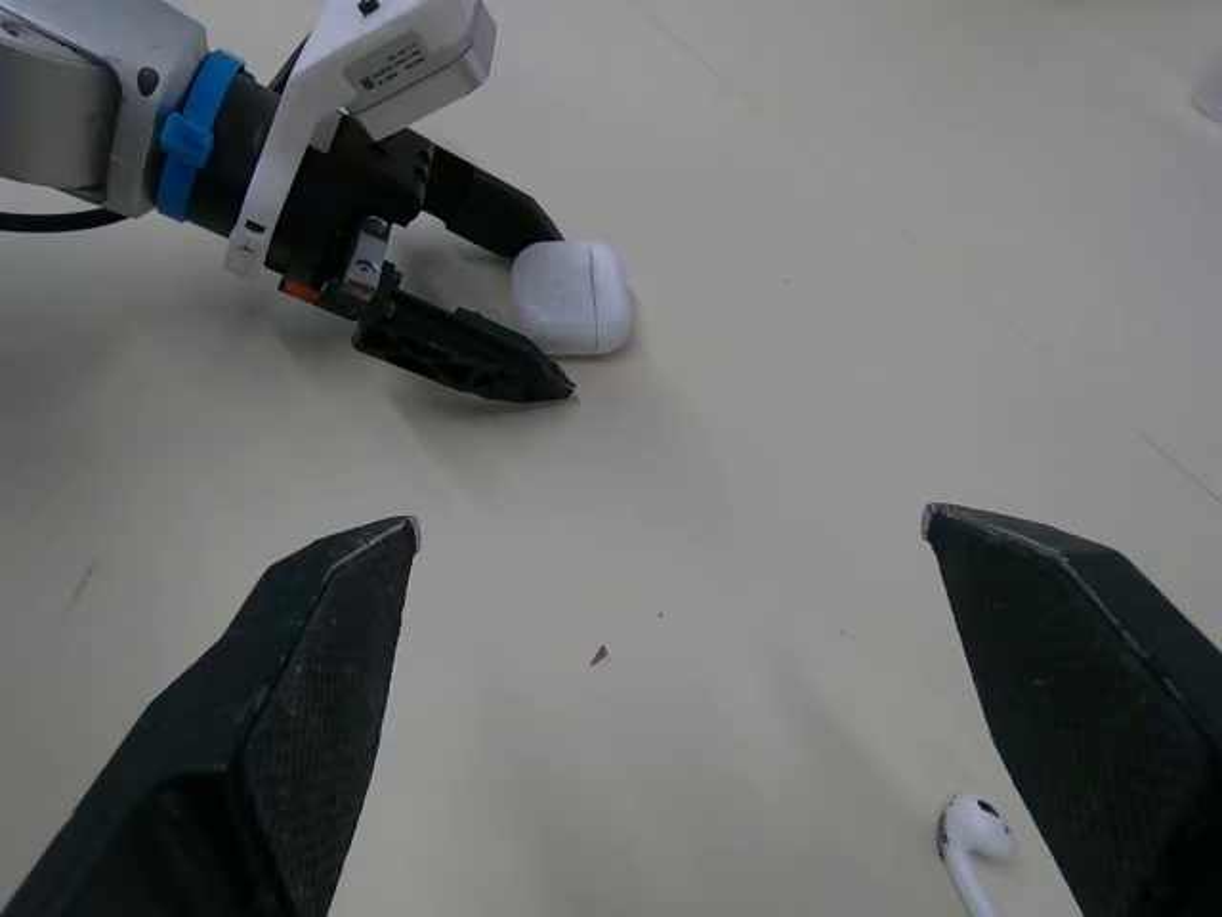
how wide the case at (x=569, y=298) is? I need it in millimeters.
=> 45 mm.
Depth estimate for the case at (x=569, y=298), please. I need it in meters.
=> 0.279 m.
